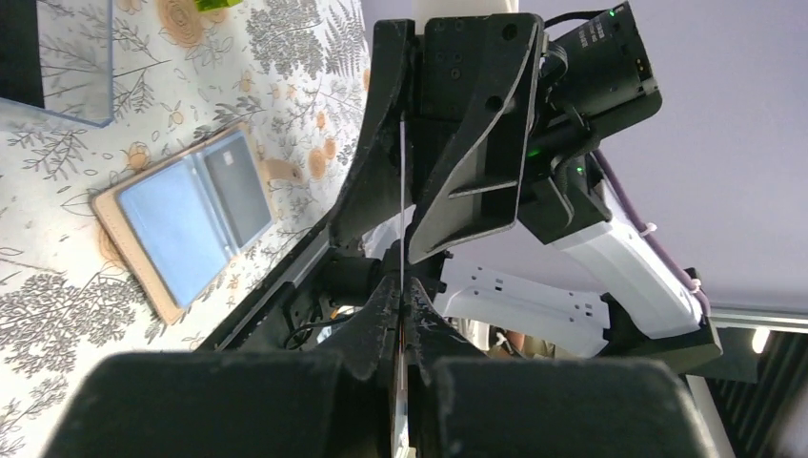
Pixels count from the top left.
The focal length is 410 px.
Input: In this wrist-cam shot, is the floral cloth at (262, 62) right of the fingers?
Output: nope
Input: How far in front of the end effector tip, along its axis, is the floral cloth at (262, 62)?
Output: The floral cloth at (262, 62) is 30.5 centimeters ahead.
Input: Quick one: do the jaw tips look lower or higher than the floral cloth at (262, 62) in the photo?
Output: In the photo, the jaw tips appear lower than the floral cloth at (262, 62).
